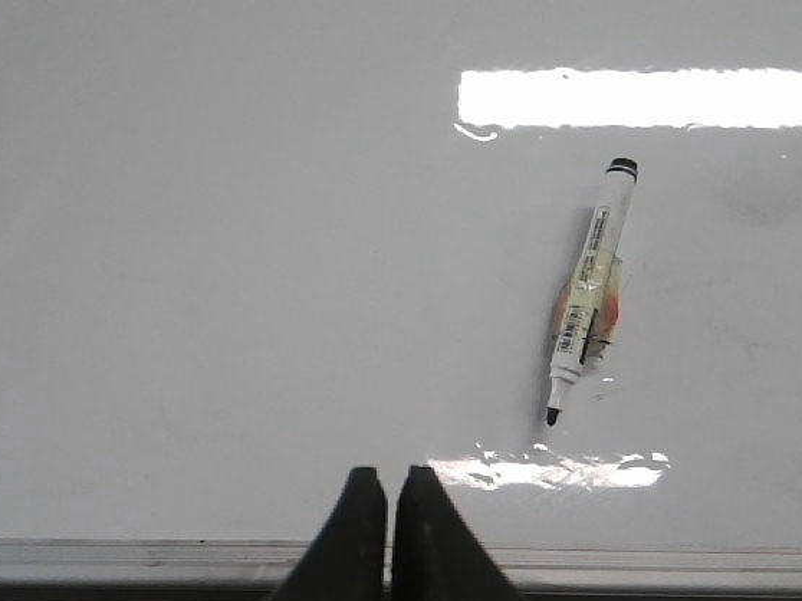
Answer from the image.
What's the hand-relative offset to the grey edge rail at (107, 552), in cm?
Shift 12.4 centimetres left, 13.6 centimetres down and 16.4 centimetres forward.

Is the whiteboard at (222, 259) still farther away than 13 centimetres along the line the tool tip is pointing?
yes

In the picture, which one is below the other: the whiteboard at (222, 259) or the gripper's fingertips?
The gripper's fingertips appear below the whiteboard at (222, 259) in the picture.

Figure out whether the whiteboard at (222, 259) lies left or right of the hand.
Left!

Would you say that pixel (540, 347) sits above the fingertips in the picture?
Yes.

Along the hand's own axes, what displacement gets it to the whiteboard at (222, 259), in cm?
In the end effector's own frame, reaching the whiteboard at (222, 259) takes a move of 8.3 centimetres left, 2.7 centimetres down and 25.1 centimetres forward.

